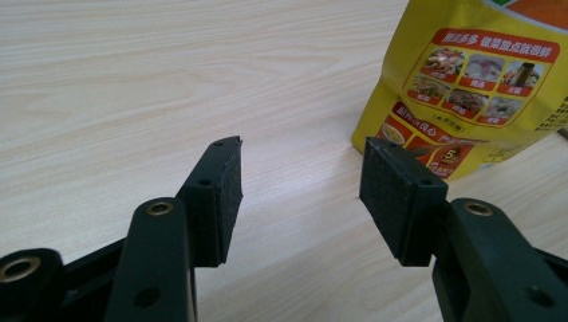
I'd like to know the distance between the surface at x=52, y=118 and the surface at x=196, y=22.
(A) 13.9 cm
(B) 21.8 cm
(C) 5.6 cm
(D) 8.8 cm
A
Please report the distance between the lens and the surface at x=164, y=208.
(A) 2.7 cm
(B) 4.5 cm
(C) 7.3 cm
C
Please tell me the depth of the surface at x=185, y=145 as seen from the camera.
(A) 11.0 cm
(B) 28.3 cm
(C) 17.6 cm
C
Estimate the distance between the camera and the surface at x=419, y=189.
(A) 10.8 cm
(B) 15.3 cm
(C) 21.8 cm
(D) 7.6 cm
D
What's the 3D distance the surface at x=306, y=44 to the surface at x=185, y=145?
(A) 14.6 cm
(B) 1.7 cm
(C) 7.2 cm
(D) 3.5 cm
A
